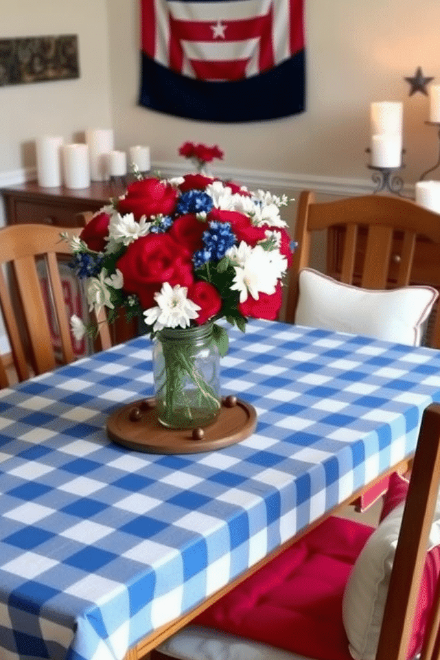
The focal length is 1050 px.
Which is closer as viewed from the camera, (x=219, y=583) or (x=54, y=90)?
(x=219, y=583)

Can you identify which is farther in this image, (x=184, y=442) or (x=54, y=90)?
(x=54, y=90)

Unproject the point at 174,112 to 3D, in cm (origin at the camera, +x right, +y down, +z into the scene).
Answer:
(-20, -94, 449)

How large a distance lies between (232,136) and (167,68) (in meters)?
0.44

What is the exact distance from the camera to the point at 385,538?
1570 millimetres

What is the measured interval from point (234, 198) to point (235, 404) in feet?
1.32

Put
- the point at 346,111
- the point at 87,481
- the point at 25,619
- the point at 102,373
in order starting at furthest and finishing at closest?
the point at 346,111 → the point at 102,373 → the point at 87,481 → the point at 25,619

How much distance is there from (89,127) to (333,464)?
323 centimetres

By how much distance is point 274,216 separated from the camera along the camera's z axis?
1.84m

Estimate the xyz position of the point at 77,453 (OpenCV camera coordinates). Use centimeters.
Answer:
(-25, 21, 183)

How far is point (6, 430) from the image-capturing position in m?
1.95

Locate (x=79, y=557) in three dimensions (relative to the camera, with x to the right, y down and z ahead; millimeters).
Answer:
(-197, 318, 1479)

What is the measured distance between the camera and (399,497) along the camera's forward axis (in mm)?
1936

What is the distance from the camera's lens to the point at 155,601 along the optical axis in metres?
1.45

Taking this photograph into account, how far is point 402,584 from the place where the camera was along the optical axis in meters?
1.45

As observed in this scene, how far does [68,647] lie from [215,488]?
0.40 metres

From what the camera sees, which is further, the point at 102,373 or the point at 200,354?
the point at 102,373

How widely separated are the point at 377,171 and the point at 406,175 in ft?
0.40

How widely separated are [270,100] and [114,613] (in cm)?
309

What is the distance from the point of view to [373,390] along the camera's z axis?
6.87 feet

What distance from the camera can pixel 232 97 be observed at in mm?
4286

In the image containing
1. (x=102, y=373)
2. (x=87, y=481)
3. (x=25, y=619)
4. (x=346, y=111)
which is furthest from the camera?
(x=346, y=111)

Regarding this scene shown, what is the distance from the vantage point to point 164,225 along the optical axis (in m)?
1.74
